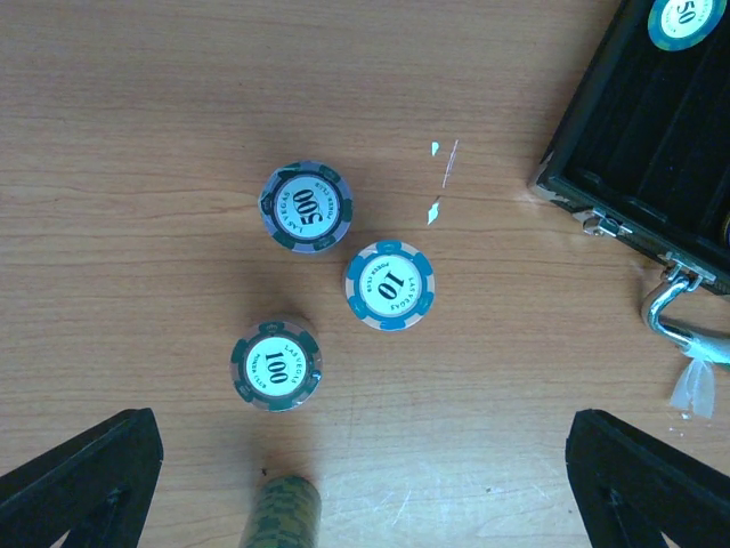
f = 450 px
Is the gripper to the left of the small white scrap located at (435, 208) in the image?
yes

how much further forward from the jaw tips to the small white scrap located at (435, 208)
18.7 cm

